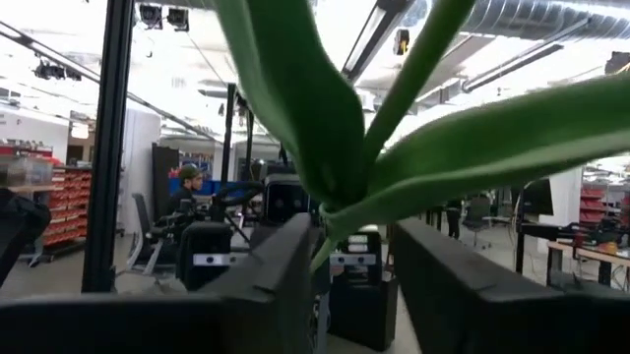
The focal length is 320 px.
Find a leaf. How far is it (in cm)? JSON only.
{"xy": [504, 143], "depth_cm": 6.5}
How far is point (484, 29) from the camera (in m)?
2.504
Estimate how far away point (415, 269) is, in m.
0.084
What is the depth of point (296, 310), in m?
0.082
